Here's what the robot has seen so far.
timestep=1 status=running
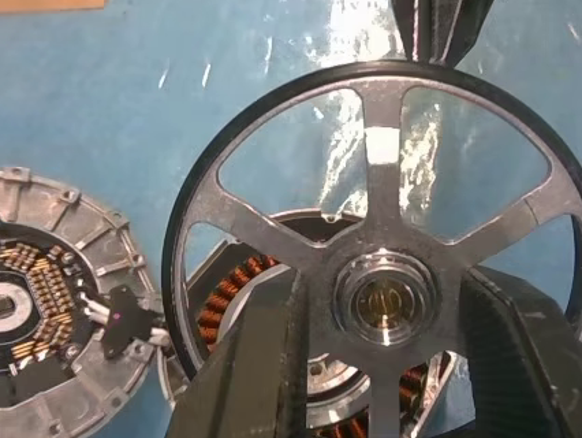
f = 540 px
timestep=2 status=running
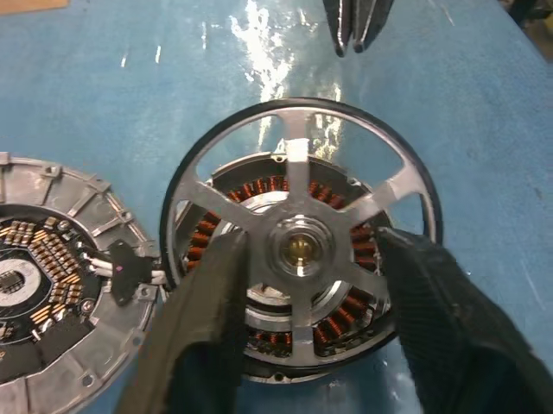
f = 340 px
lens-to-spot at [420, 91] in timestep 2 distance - 222 mm
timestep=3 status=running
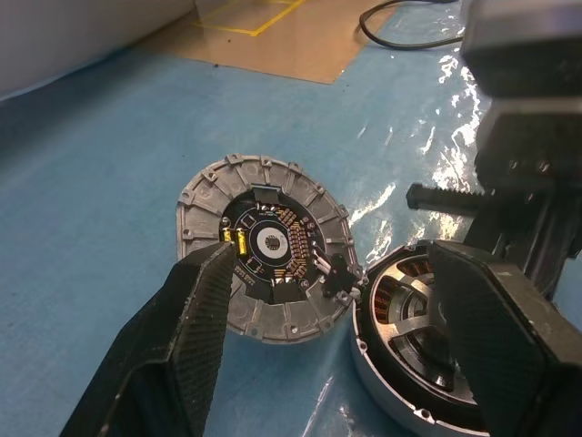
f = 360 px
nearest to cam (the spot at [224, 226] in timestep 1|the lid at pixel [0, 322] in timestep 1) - the spot at [224, 226] in timestep 1
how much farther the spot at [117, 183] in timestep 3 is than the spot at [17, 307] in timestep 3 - 77 mm
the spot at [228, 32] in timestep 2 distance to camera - 259 mm
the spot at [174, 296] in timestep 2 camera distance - 72 mm
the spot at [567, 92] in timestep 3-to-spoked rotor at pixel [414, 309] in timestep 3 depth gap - 52 mm
